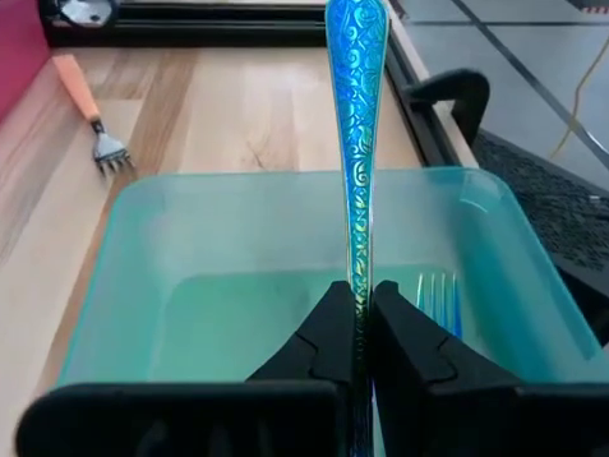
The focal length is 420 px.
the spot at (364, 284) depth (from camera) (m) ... 0.099
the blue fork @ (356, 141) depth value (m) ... 0.102
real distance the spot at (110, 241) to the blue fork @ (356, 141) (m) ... 0.127
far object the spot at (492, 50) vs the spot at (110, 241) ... spot at (492, 50)
